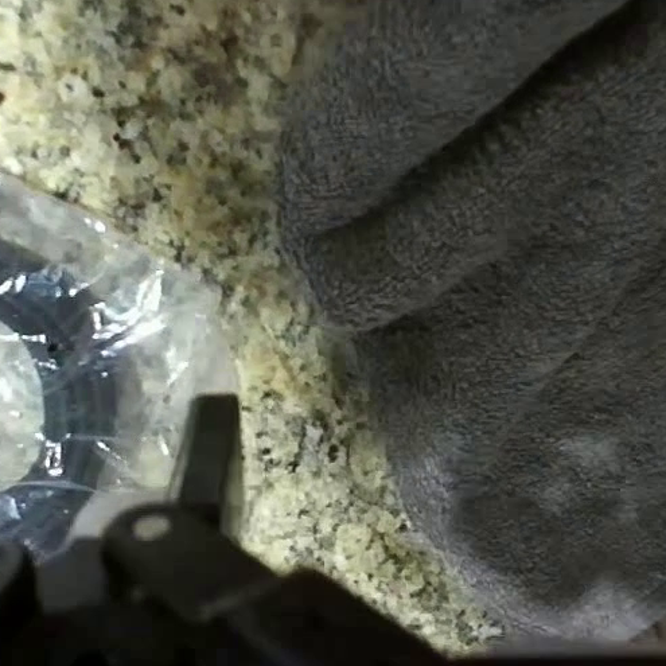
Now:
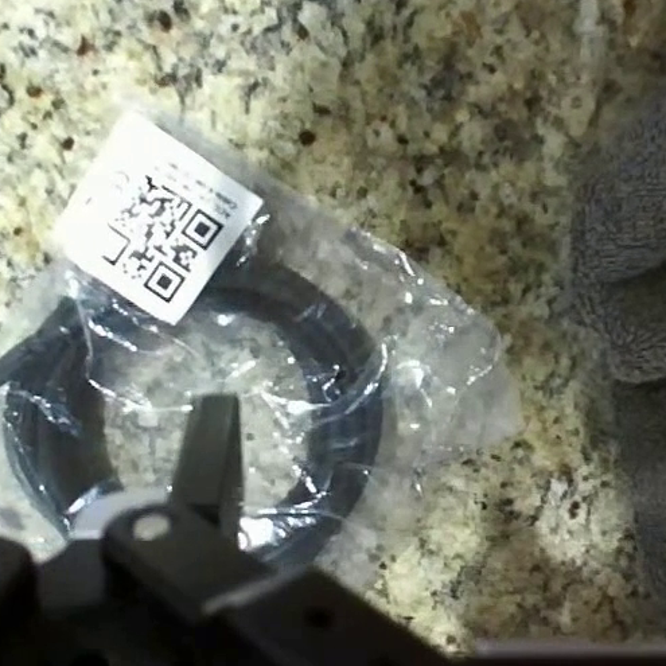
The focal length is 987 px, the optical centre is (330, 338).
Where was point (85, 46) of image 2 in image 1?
out of view
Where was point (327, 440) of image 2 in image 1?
[57, 411]
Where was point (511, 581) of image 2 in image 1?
[281, 527]
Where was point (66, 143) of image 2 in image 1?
out of view
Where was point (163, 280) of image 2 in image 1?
out of view
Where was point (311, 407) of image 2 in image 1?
[38, 378]
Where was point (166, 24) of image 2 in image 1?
out of view
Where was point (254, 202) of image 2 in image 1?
out of view
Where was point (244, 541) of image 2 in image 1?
out of view
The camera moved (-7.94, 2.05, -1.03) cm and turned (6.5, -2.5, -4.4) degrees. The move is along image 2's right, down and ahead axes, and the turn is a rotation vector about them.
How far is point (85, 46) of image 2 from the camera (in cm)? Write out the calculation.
In image 1: out of view, so can't triangulate
Depth ~ 32.8 cm
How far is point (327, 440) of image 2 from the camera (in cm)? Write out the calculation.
In image 1: (57, 411)
Lens distortion: small
Without the rotation = (57, 411) rotated by (-6.5, 2.5, 4.4) degrees = (90, 504)
Disparity in x = 90 - 327 = -237 px
Pixels from centre = 90 - 330 = -240 px
Depth = (focal length * move right - pixels from centre * move ahead) / disparity = (987 * (-7.94) - (-240) * (-1.03)) / (-237) = (-7836.78 - 247.2) / (-237) = -8083.98 / (-237) = 34.1 cm
